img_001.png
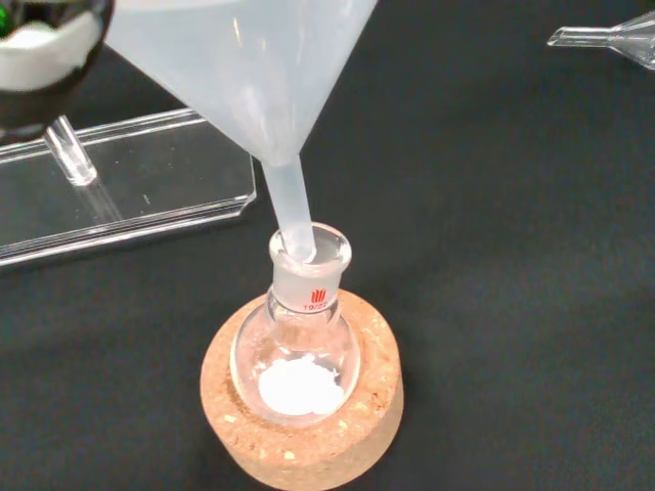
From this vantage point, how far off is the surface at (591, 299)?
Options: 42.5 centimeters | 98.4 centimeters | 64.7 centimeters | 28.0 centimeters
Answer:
28.0 centimeters
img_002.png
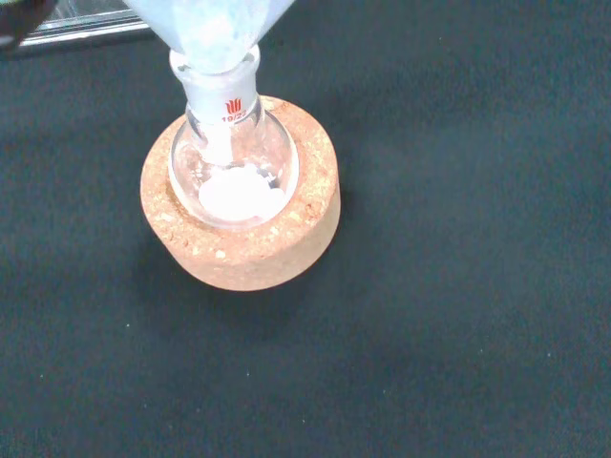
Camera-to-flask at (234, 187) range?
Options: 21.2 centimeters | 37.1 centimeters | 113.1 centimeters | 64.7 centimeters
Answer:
21.2 centimeters
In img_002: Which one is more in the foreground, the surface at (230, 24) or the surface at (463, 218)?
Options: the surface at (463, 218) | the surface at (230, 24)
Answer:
the surface at (230, 24)
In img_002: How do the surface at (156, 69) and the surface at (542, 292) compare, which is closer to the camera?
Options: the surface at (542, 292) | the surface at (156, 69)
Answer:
the surface at (542, 292)
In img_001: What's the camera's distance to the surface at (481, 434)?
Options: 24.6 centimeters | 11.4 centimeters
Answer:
24.6 centimeters
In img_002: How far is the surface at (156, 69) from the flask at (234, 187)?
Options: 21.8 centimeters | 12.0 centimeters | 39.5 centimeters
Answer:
12.0 centimeters
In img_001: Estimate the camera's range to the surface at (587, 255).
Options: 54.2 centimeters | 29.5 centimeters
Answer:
29.5 centimeters
